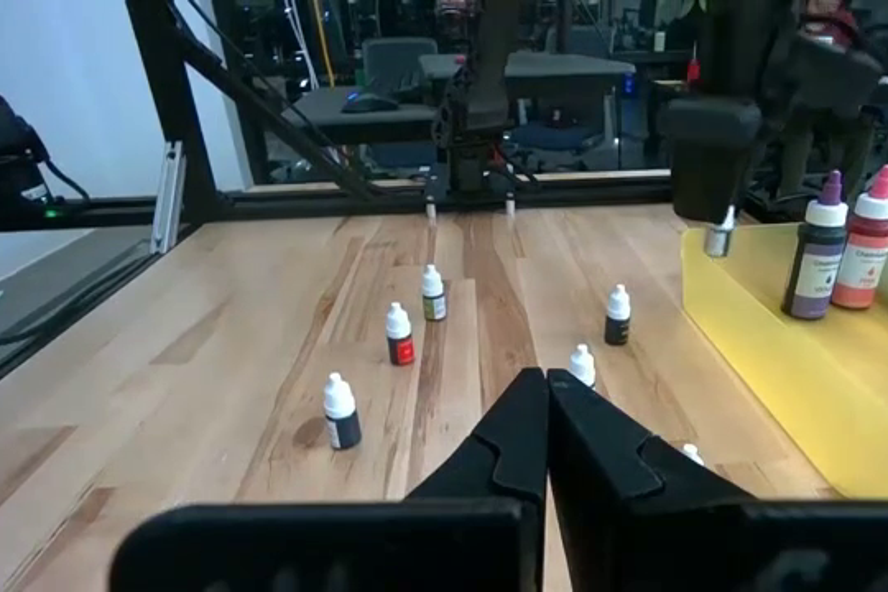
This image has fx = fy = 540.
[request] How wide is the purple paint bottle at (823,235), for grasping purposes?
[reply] About 3.5 centimetres.
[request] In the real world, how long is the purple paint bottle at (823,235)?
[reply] About 11.9 centimetres.
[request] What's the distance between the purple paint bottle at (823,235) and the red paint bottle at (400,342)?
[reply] About 34.1 centimetres.
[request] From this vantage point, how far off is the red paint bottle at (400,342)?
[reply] About 40.1 centimetres.
